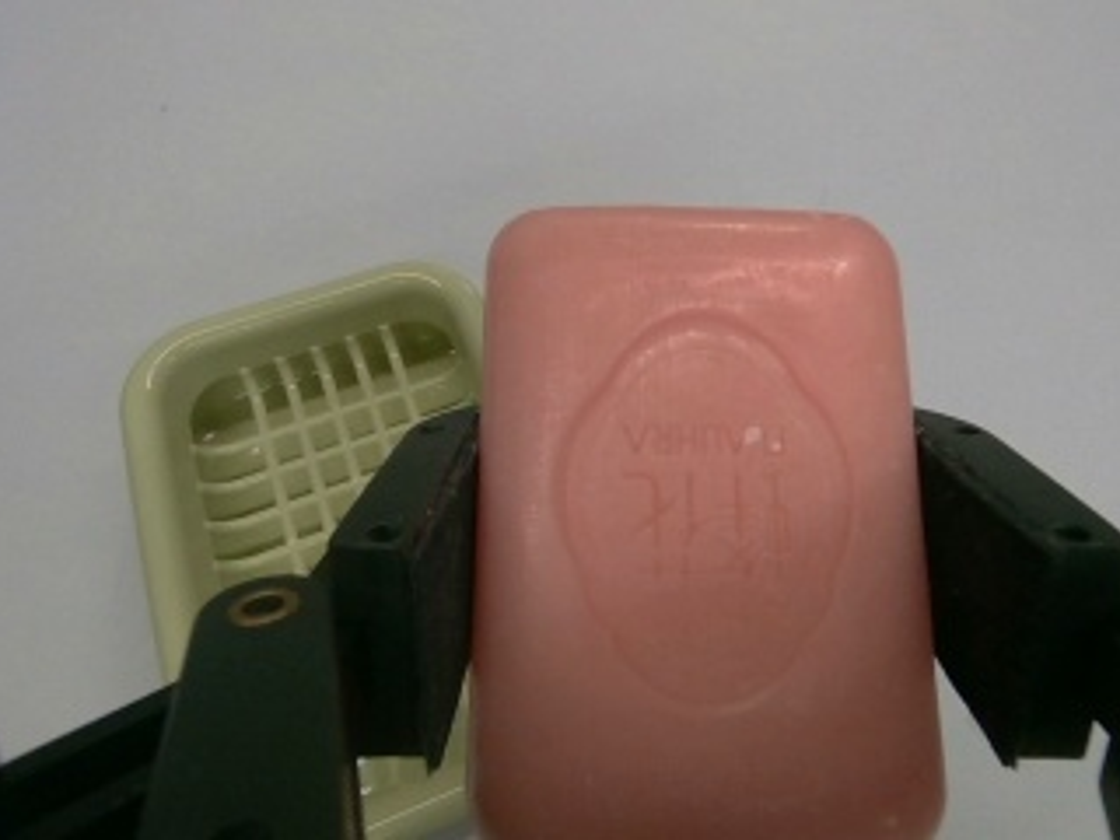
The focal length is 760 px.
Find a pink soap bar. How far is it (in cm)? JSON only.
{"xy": [705, 684], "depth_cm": 7.6}
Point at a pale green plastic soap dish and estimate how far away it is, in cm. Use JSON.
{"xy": [278, 393], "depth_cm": 18.6}
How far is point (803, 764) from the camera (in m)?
0.075
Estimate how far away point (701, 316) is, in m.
0.083
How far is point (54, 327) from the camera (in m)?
0.207
